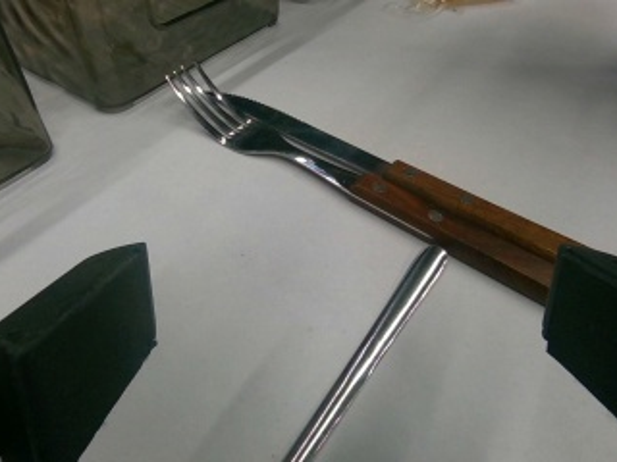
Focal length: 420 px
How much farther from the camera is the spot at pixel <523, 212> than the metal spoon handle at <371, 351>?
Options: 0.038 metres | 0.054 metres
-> 0.054 metres
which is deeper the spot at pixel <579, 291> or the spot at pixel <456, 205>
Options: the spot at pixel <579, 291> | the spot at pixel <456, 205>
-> the spot at pixel <456, 205>
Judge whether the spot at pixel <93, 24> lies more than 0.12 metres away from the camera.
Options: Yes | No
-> Yes
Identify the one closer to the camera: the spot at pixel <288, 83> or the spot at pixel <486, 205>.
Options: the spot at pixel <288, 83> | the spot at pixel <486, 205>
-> the spot at pixel <486, 205>
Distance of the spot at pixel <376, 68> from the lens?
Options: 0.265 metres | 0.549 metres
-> 0.265 metres
